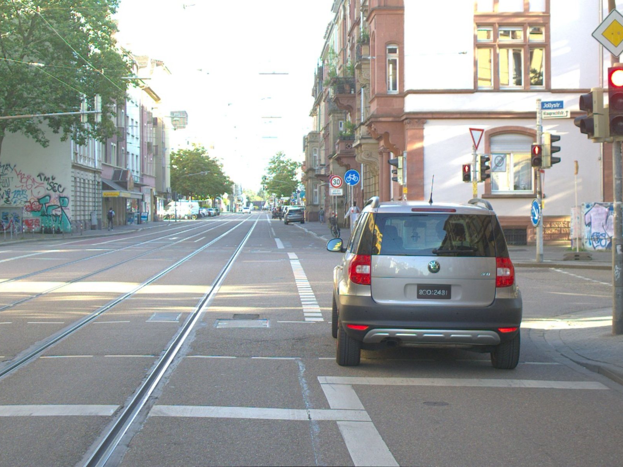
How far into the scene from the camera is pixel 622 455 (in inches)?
349

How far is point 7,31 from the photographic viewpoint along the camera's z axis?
235 feet

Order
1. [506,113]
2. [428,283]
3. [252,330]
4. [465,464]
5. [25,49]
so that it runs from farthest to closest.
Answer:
1. [25,49]
2. [506,113]
3. [252,330]
4. [428,283]
5. [465,464]

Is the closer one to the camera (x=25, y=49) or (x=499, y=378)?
(x=499, y=378)

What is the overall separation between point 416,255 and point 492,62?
139ft

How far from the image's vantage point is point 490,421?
10.1m

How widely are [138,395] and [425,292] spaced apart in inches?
114

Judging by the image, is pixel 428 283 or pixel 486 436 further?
pixel 428 283

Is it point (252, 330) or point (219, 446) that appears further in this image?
point (252, 330)

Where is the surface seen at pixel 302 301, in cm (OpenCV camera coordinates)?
(-14, 108, 2143)

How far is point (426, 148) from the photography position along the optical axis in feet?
159

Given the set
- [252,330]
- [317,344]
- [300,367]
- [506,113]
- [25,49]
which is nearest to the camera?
[300,367]

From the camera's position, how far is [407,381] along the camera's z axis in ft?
40.6

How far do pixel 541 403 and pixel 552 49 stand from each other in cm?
4448

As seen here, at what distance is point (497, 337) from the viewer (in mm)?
12331

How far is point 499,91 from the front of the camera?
159 ft

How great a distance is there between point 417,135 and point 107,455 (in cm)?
4209

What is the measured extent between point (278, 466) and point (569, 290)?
16673 mm

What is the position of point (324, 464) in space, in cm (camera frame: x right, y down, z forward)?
(9, 144, 834)

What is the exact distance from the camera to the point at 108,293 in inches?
956

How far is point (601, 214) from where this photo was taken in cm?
4424

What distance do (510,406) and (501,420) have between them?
83cm

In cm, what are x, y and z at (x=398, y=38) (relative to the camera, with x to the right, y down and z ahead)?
(327, -725, 4993)
